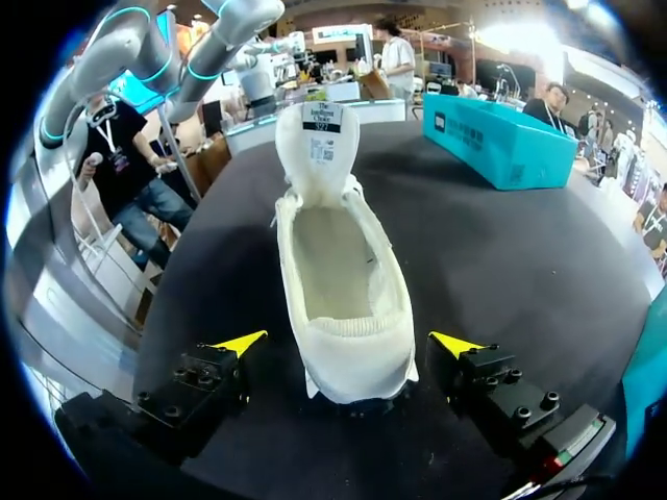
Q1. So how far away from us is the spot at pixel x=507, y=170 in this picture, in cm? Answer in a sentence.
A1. From where the picture was taken, the spot at pixel x=507, y=170 is about 31 cm away.

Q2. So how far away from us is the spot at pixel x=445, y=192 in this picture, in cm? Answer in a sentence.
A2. From where the picture was taken, the spot at pixel x=445, y=192 is about 35 cm away.

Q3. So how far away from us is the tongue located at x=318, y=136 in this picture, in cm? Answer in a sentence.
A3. From where the picture was taken, the tongue located at x=318, y=136 is about 17 cm away.

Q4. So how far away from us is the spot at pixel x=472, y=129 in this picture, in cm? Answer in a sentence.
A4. From where the picture was taken, the spot at pixel x=472, y=129 is about 35 cm away.

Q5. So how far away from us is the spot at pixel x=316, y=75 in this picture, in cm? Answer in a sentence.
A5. From where the picture was taken, the spot at pixel x=316, y=75 is about 285 cm away.

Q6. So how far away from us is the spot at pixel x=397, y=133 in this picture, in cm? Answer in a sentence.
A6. From where the picture was taken, the spot at pixel x=397, y=133 is about 60 cm away.

